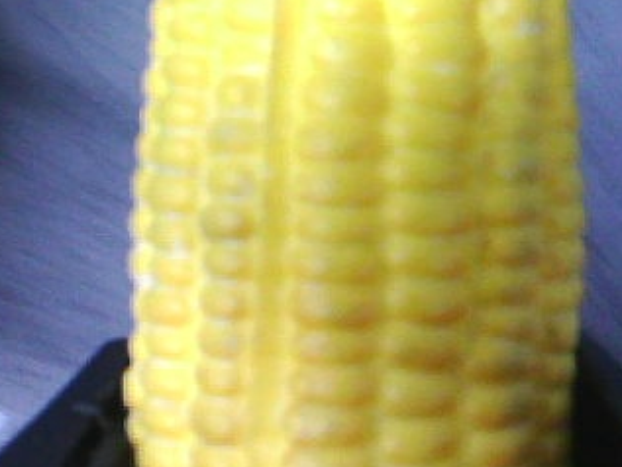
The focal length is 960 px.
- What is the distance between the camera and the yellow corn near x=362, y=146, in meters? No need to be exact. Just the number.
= 0.08
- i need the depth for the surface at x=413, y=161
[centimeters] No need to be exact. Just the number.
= 8
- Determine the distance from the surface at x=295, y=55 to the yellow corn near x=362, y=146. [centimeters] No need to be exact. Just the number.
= 1
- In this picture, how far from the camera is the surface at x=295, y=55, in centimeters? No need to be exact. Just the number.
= 8
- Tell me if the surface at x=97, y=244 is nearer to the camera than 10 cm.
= no
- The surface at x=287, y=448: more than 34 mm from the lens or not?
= yes
